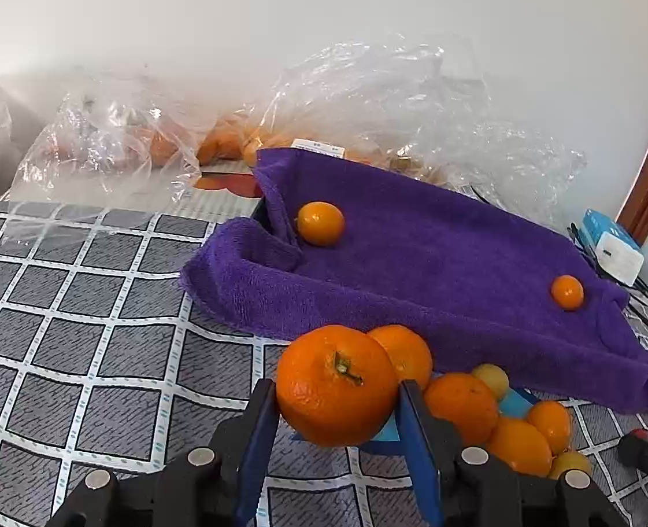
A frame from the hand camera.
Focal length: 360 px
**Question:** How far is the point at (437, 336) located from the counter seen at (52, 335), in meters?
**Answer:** They're about 0.206 meters apart.

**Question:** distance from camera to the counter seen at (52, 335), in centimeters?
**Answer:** Around 14.6 centimeters.

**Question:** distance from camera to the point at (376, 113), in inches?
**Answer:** About 15.6 inches.

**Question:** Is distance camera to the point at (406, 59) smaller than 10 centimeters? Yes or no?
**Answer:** no

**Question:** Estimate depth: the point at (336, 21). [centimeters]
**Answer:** I'd say 37.0 centimeters.

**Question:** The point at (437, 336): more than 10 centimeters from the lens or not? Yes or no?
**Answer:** yes

